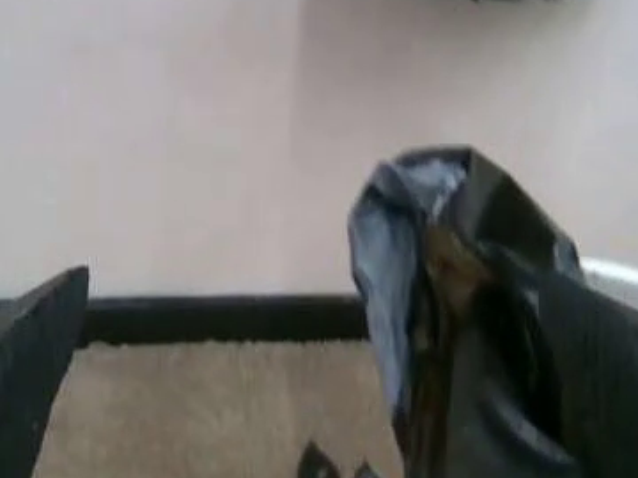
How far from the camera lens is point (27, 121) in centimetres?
46.4

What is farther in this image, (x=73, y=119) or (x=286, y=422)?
(x=286, y=422)

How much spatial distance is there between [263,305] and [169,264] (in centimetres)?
11.5

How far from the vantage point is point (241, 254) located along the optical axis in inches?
23.41

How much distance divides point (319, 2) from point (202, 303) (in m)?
0.27

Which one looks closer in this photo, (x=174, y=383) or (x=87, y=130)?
(x=87, y=130)

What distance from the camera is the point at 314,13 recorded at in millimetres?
486

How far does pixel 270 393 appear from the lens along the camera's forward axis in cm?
62.0

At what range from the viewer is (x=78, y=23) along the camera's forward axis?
17.21 inches

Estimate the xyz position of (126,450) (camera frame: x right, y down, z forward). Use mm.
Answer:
(-187, 156, 537)

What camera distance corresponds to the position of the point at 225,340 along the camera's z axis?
0.64m

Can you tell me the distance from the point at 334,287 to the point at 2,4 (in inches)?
15.35

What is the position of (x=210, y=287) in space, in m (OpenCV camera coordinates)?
(-0.117, 0.040, 0.606)

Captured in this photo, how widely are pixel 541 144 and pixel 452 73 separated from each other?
0.13 metres

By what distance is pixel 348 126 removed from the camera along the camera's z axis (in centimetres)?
54.9

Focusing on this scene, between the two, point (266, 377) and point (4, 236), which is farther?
point (266, 377)

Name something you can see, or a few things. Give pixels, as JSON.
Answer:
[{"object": "garbage bag", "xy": [553, 443]}]

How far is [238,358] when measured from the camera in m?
0.64
